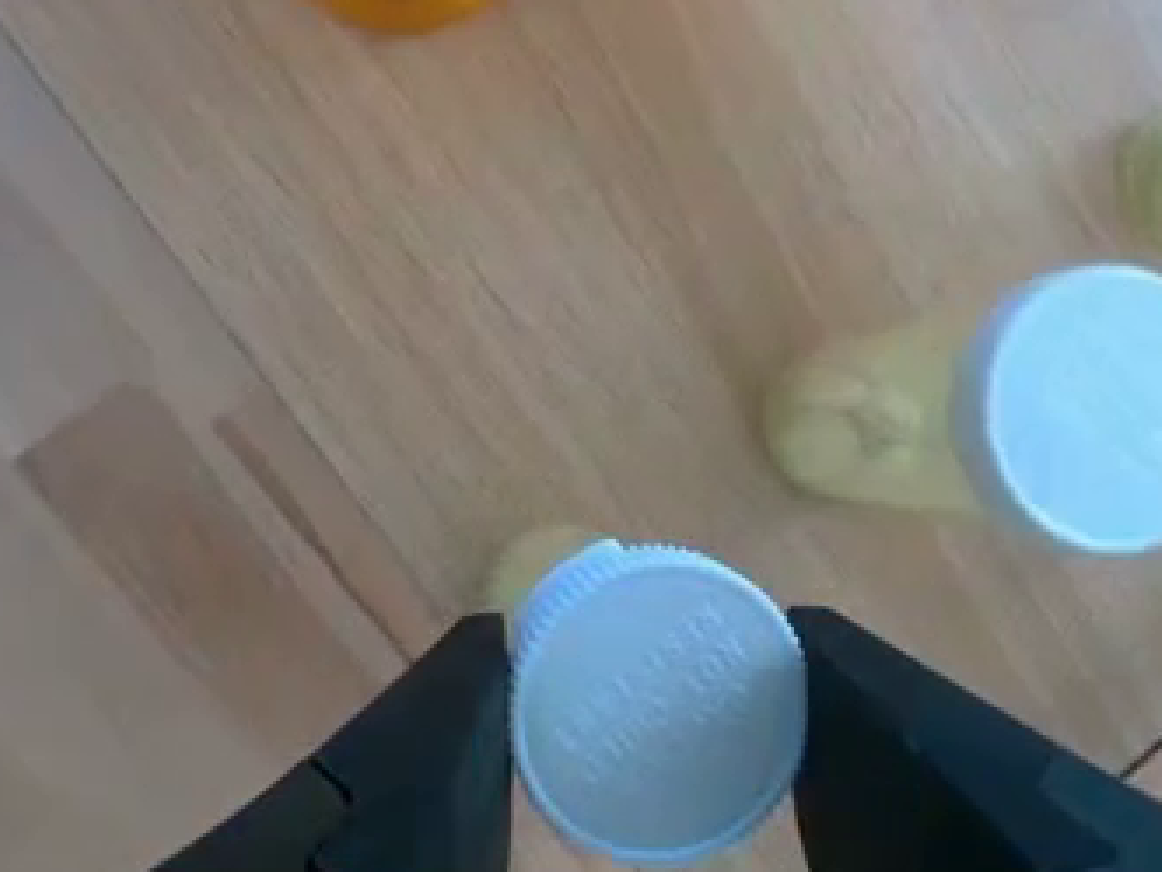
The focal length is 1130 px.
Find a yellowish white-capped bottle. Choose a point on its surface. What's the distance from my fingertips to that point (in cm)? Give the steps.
Where the fingertips would meet: at (659, 661), depth ≈ 10.9 cm
Yellowish white-capped bottle: at (659, 702), depth ≈ 9.5 cm
Forward = object depth - fingertip depth = 9.5 - 10.9 = -1.4 cm
Right of the fingertips ≈ -0.1 cm
Down from the fingertips ≈ 0.1 cm
Total distance = √(forward² + right² + down²) = √((-1.4)² + (-0.1)² + 0.1²) = 1.4 cm
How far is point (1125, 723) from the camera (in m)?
0.17
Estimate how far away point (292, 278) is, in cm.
14.8
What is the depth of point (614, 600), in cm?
9.4
